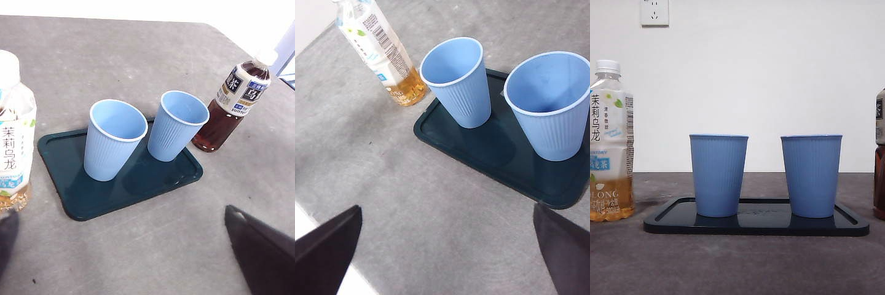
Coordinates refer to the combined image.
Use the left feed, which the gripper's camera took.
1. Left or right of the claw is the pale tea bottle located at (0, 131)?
left
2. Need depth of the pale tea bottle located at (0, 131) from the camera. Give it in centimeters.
25.1
